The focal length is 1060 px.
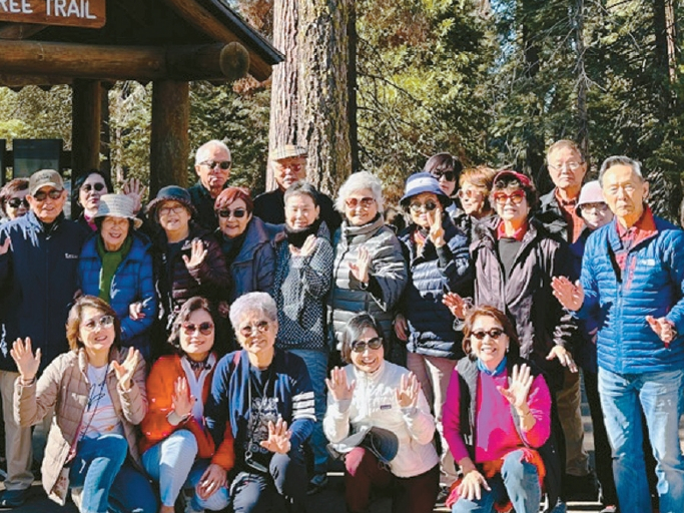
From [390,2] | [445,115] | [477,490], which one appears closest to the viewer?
[477,490]

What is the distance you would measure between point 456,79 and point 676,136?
573 centimetres

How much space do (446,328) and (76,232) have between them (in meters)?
2.15

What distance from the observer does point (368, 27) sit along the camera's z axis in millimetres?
19111

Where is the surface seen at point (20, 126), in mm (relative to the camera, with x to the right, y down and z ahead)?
(-7869, -3175, 25904)

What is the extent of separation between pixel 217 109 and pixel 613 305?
18.4m

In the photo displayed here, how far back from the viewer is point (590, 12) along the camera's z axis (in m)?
25.2

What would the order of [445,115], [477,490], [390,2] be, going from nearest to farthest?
1. [477,490]
2. [390,2]
3. [445,115]

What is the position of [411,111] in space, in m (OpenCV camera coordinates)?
(1.31, -2.75, 20.08)

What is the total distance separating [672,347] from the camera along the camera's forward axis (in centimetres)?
503

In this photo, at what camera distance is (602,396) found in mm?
5250

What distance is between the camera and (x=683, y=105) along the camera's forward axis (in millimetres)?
24531

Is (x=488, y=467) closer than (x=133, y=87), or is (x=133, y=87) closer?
(x=488, y=467)

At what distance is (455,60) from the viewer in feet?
73.4

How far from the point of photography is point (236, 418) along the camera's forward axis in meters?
5.38

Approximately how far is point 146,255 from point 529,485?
2.43 metres

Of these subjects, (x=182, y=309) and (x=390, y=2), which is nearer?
(x=182, y=309)

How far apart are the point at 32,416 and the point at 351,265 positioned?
1.82m

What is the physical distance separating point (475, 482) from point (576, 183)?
6.13 feet

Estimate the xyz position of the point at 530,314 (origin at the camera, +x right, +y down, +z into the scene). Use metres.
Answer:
(0.98, 0.30, 5.52)

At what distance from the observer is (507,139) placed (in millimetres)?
23819

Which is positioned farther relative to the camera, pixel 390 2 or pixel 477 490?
pixel 390 2

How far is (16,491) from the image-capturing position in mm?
5801
